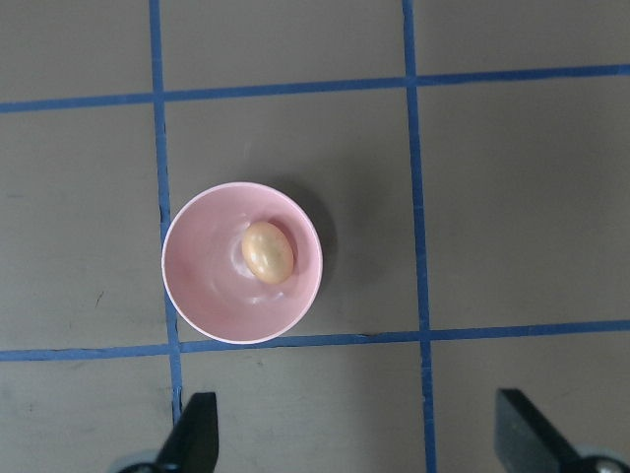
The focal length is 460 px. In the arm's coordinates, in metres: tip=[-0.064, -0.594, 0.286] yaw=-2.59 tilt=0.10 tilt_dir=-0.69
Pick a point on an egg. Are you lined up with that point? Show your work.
Egg: at (268, 253)
Going straight down, the gripper lands at: (340, 296)
Offset right in the picture ≈ -0.063 m
Offset up in the picture ≈ 0.042 m
Picture right, in the arm's axes = (cos(yaw), sin(yaw)) = (cos(-2.59), sin(-2.59)) = (-0.852, -0.524)
Picture up, in the arm's axes = (-sin(yaw), cos(yaw)) = (0.524, -0.852)
Move = offset right × picture right + offset up × picture up = -0.063 × (-0.852, -0.524) + 0.042 × (0.524, -0.852) = (0.076, -0.003) m
New position = tip + move = (-0.064, -0.594) + (0.076, -0.003) = (0.012, -0.597) m
Distance to move = √(0.076² + (-0.003)²) = 0.076 m
Lined up (within 0.02 m)? 0.076 ≥ 0.02, so no
